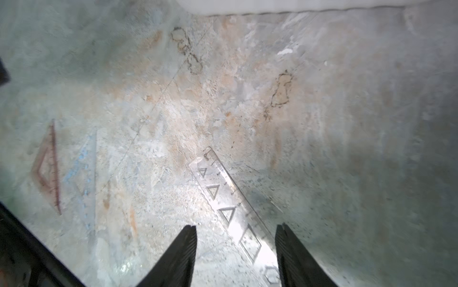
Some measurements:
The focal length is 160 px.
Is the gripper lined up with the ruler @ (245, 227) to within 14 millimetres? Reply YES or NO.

NO

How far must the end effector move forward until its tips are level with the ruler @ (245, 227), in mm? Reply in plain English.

28 millimetres more.

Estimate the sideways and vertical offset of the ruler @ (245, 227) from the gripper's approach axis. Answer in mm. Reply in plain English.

Go 10 millimetres to the right and 32 millimetres down.

